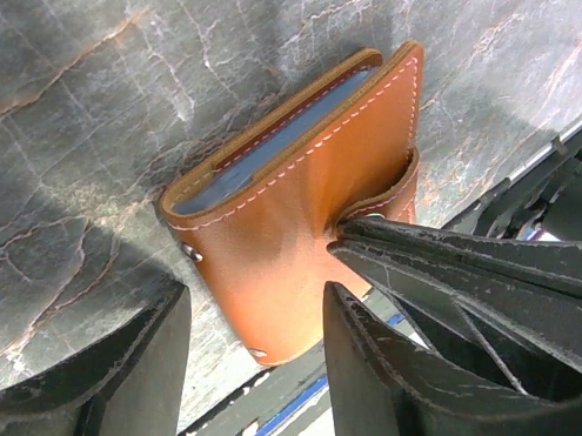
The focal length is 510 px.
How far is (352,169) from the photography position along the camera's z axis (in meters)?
0.140

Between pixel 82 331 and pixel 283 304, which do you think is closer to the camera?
pixel 82 331

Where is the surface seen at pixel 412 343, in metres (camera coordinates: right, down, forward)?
(0.023, 0.024, 0.097)

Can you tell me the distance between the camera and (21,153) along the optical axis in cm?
8.8

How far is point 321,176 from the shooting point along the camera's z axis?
13.1cm

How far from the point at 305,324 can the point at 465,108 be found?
111mm

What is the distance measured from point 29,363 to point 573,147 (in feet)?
1.232

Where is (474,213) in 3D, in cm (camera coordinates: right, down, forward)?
(11.1, -0.3, 31.8)

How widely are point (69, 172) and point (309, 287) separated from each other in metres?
0.091

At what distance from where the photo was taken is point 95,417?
6.3 centimetres

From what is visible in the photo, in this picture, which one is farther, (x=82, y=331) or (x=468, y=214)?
(x=468, y=214)

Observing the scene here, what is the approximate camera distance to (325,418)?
342 millimetres

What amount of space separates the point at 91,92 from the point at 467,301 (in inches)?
4.05

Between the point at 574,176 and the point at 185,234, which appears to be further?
the point at 574,176

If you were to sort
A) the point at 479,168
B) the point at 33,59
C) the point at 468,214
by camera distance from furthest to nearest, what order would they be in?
1. the point at 468,214
2. the point at 479,168
3. the point at 33,59

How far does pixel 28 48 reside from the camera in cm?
7.9

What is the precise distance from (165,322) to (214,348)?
0.080 m

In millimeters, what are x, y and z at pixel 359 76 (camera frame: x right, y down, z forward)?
(18, -37, 136)

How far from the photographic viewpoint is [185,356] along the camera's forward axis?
136 millimetres

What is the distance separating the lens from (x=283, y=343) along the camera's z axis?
182mm

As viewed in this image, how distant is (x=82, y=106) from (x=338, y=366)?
76 mm

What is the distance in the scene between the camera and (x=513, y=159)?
309 mm

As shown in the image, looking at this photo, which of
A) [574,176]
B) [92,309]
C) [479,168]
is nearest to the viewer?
[92,309]
